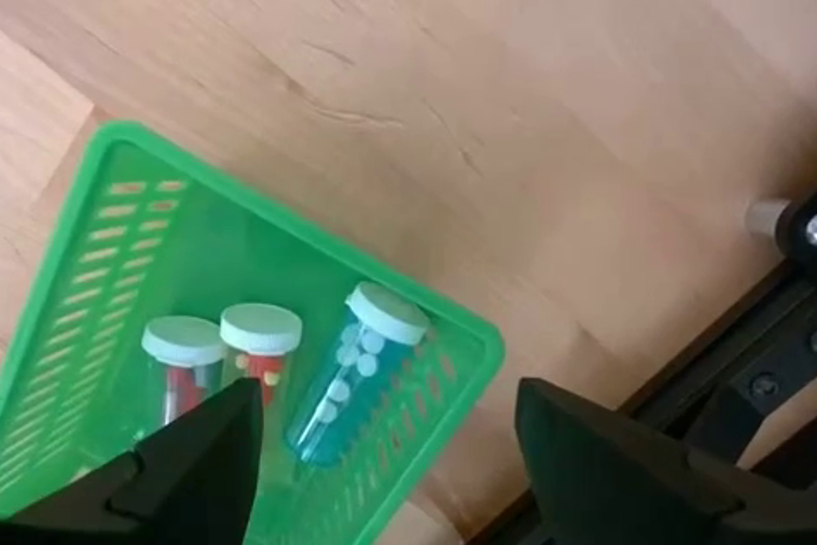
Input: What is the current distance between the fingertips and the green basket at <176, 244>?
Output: 4.5 inches.
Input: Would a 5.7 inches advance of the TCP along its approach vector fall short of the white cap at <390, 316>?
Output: No.
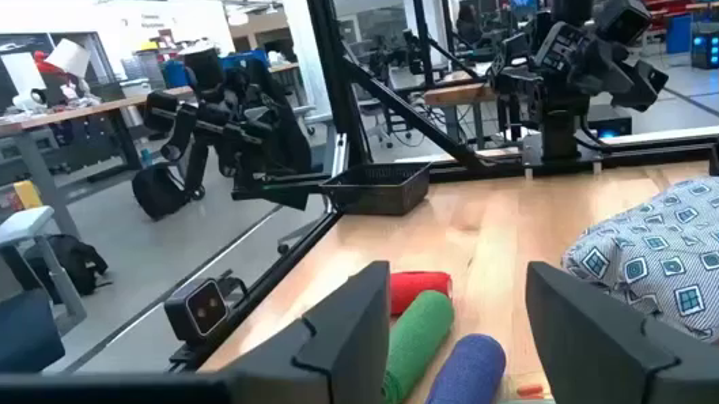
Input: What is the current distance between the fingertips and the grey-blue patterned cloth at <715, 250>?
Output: 12.1 inches.
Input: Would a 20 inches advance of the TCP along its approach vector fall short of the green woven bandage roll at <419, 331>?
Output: No.
